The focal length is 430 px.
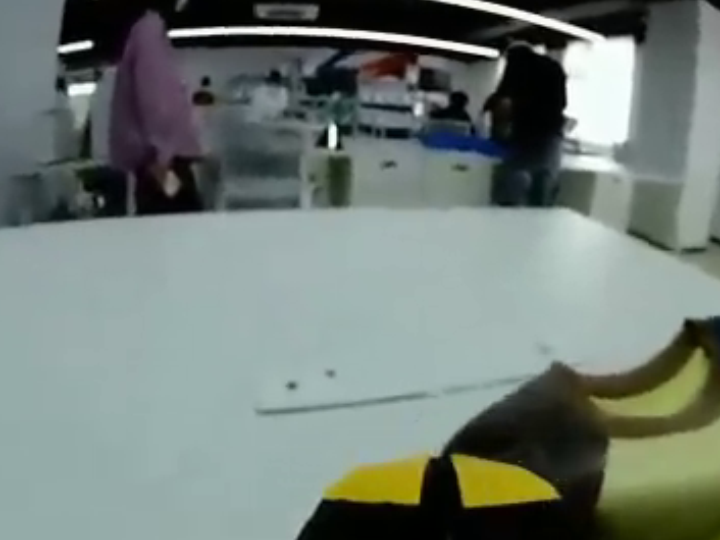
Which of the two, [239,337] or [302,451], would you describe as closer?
[302,451]

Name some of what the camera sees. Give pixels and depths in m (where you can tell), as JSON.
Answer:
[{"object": "brown collar", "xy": [647, 390]}, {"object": "thin white strip", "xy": [398, 388], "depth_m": 0.329}, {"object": "white table", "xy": [35, 406]}]

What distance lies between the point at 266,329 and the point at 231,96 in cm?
541.1

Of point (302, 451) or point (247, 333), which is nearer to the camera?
point (302, 451)

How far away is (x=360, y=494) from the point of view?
0.089 metres

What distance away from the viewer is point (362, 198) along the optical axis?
85.92 inches

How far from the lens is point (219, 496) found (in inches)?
8.70

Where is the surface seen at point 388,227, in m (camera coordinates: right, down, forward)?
(0.051, -0.077, 0.777)

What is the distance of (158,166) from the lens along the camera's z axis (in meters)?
1.424

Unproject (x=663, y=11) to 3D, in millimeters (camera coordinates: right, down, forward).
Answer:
(2866, -2650, 2932)

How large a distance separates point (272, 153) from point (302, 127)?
0.195 metres

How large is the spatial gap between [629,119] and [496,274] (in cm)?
457.0

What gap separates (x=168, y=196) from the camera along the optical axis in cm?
148.0

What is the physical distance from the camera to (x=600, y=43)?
4.142 meters

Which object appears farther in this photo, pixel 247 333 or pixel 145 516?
pixel 247 333

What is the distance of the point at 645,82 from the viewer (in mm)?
3359

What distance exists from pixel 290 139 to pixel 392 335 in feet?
5.912

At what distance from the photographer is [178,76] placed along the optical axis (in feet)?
4.730
